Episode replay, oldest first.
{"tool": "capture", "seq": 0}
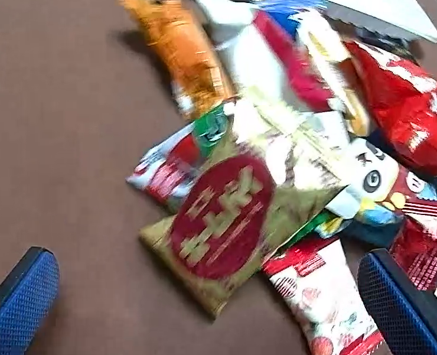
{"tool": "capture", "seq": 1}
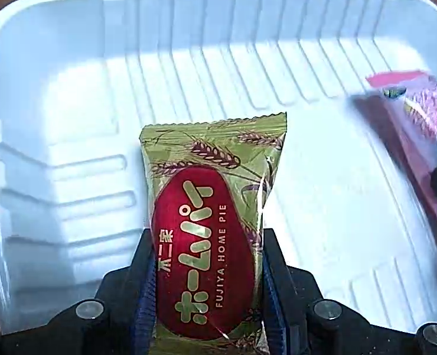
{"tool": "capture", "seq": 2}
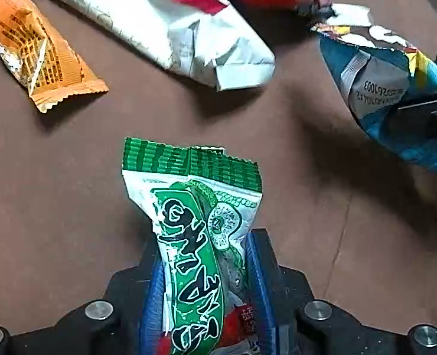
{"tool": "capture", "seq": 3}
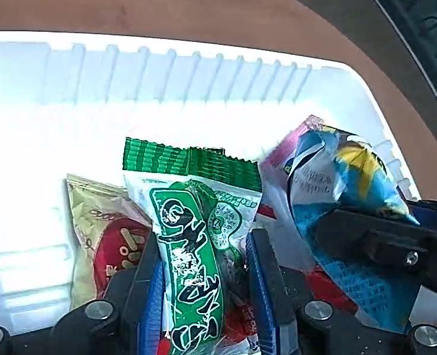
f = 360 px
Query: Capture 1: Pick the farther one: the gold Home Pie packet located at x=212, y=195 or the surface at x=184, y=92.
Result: The farther one is the surface at x=184, y=92.
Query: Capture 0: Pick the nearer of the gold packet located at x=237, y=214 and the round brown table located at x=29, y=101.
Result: Pretty sure it's the gold packet.
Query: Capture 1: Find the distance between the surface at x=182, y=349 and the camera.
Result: 105 mm.
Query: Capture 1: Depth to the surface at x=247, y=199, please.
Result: 107 mm or so.
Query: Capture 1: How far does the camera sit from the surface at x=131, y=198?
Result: Roughly 156 mm.
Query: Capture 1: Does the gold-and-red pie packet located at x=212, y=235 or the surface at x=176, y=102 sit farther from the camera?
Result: The surface at x=176, y=102 is the more distant one.
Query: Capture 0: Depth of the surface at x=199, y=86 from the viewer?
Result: Roughly 230 mm.
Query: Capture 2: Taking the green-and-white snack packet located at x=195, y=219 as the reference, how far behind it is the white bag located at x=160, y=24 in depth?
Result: I'd say 70 mm.
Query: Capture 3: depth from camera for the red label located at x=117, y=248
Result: Maybe 136 mm.
